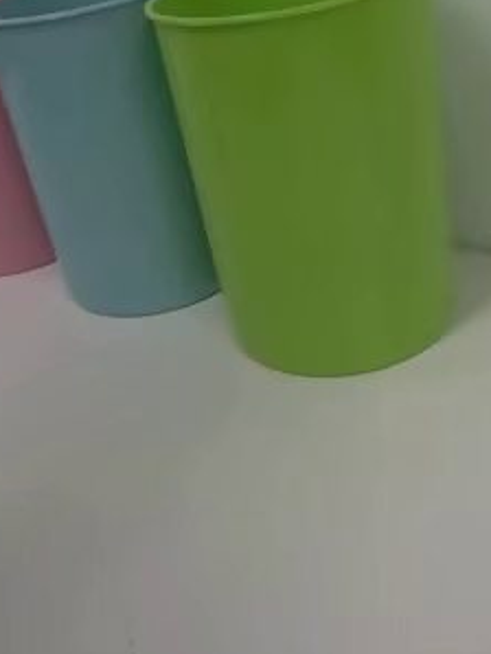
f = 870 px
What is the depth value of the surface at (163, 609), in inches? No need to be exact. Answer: 16 in from the camera.
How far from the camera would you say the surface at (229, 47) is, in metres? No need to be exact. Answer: That's 0.42 m.
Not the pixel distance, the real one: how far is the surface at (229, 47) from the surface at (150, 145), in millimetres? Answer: Straight line: 140 mm.
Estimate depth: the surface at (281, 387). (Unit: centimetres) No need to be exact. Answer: It's roughly 53 cm from the lens.
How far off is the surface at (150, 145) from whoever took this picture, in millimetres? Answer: 548 mm or so.
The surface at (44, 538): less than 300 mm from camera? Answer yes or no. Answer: No.
